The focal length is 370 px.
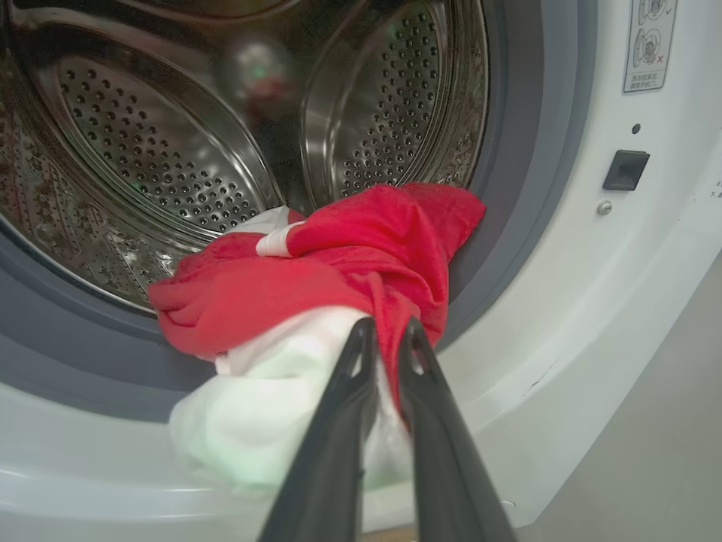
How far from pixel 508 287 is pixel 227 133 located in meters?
0.409

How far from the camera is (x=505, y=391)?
259 mm

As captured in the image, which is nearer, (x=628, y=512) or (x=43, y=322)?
(x=43, y=322)

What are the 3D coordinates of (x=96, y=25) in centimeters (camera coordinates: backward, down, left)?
(-41.2, -26.0, 28.0)

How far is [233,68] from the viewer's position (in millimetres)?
446

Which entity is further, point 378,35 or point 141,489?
point 378,35

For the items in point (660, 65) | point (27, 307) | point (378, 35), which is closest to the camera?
point (660, 65)

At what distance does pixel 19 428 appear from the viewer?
20.6 centimetres

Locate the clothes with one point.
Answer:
(338, 257)

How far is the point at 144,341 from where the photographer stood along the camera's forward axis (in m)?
0.239

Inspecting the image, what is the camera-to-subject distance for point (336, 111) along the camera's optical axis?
0.473m

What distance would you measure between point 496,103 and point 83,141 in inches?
18.79

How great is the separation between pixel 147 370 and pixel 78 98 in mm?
389

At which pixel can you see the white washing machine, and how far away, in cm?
(594,301), 22.9 cm

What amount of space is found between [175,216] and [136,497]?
354 millimetres

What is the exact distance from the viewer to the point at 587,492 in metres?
0.484

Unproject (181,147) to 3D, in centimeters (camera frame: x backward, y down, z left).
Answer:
(-48.5, -15.3, 22.2)

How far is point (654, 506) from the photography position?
0.461 meters

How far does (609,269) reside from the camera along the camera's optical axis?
0.221 meters
